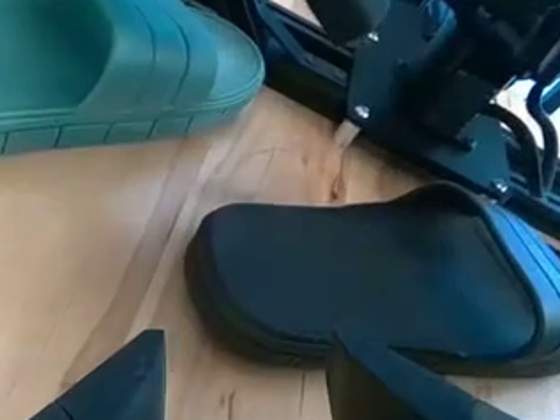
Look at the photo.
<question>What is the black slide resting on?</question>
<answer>The black slide is resting on a light wooden surface.</answer>
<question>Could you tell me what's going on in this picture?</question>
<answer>A gripper's dark jaws point toward a black slide on a light wooden surface, with a green slide and some black metal equipment nearby.</answer>
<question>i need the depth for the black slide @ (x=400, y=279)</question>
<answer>31.4 centimetres</answer>
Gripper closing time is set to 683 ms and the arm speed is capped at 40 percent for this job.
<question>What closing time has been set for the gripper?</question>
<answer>683 ms</answer>
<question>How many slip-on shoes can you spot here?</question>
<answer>Two</answer>
